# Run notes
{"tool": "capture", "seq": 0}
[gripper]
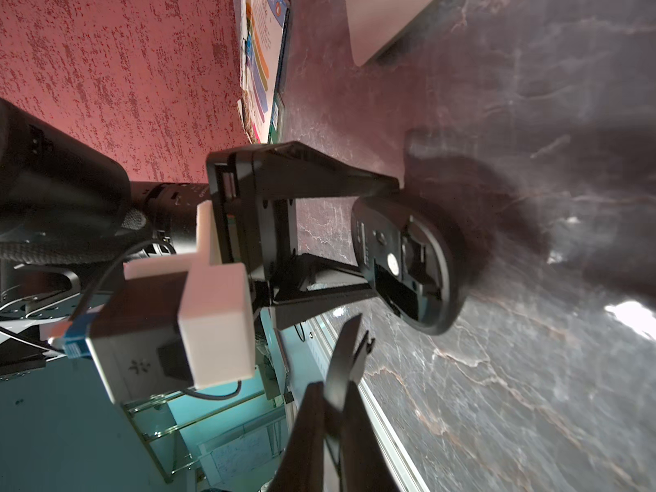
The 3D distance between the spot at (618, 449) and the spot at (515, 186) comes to 9.2 cm.
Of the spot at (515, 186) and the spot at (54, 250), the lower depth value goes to the spot at (515, 186).
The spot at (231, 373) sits 9.5 cm from the camera.
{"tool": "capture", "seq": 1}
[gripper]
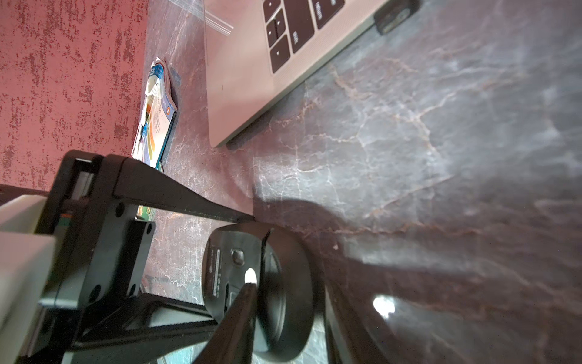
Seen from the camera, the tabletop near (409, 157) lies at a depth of 8.1 cm.
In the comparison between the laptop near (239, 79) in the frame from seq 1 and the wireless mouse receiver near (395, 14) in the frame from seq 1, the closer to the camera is the wireless mouse receiver.
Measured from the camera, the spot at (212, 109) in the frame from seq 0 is 62.8 cm away.
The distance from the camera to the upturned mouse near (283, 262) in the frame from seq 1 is 9.0 cm.
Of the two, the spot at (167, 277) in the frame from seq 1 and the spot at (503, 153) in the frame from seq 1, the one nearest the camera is the spot at (503, 153) in the frame from seq 1.
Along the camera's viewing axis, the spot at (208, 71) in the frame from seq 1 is 20.4 cm out.
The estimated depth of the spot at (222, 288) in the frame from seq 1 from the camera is 11.9 cm.
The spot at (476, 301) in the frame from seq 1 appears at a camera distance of 6.6 cm.
